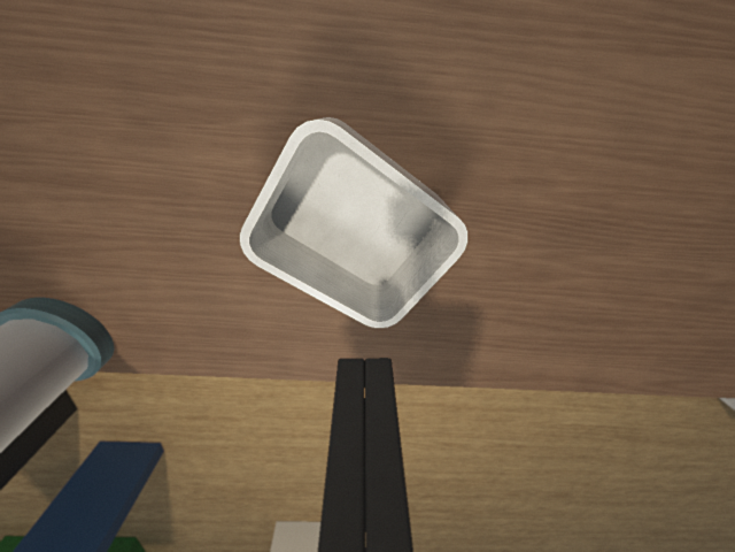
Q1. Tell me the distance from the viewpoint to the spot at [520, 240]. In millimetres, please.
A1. 250 mm

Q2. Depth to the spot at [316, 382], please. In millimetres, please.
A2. 1195 mm

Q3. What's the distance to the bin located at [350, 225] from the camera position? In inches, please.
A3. 9.3 in

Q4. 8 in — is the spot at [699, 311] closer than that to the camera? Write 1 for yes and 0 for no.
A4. 0

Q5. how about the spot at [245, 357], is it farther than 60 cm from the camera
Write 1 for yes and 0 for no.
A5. 0

